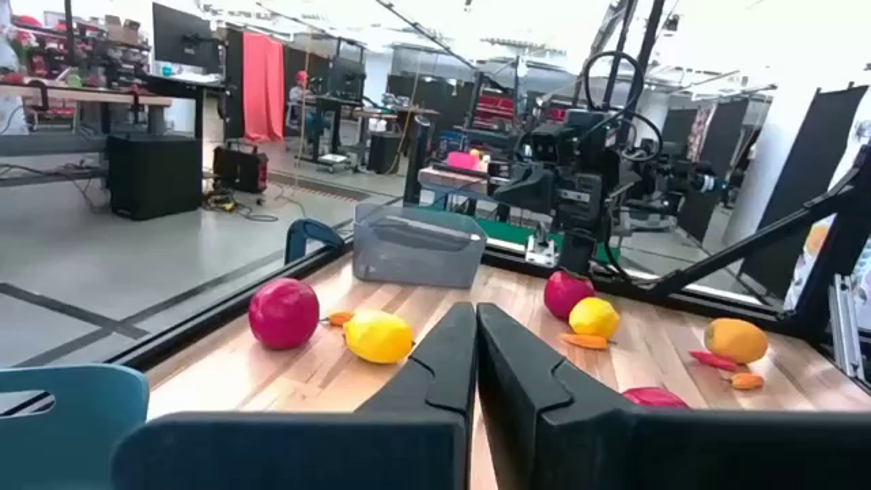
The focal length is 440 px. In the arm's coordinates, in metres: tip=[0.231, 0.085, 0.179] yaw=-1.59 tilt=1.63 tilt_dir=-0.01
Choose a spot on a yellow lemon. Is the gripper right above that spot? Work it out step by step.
Yellow lemon: at (379, 338)
Spot straight below the gripper: below the image
Error right in the image ≈ -0.045 m
Error up in the image ≈ 0.275 m
Image right, in the arm's axes = (cos(yaw), sin(yaw)) = (cos(-1.59), sin(-1.59)) = (-0.019, -1.000)
Image up, in the arm's axes = (-sin(yaw), cos(yaw)) = (1.000, -0.019)
Move = error right × image right + error up × image up = -0.045 × (-0.019, -1.000) + 0.275 × (1.000, -0.019) = (0.276, 0.040) m
New position = tip + move = (0.231, 0.085) + (0.276, 0.040) = (0.507, 0.125) m
Distance to move = √(0.276² + 0.040²) = 0.279 m
Lined up (within 0.02 m)? 0.279 ≥ 0.02, so no
